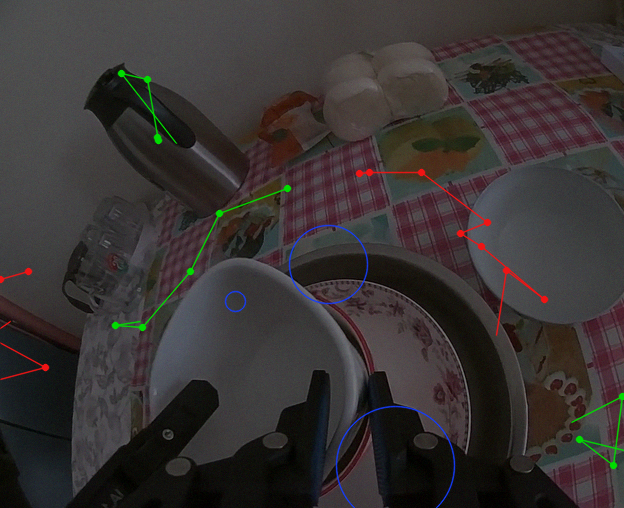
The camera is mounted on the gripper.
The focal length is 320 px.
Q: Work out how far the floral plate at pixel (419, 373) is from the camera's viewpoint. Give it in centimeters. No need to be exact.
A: 17 cm
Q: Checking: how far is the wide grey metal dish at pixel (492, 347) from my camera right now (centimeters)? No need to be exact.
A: 14 cm
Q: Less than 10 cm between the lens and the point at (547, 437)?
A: no
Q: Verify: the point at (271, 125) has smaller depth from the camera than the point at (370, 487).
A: no
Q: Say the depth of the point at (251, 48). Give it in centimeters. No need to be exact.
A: 44 cm
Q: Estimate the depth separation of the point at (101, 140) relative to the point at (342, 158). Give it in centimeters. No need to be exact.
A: 17 cm
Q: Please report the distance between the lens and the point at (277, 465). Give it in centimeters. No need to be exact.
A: 7 cm
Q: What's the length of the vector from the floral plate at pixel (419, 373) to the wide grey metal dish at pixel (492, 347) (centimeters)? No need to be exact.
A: 5 cm
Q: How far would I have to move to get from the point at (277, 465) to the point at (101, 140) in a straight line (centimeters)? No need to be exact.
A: 71 cm
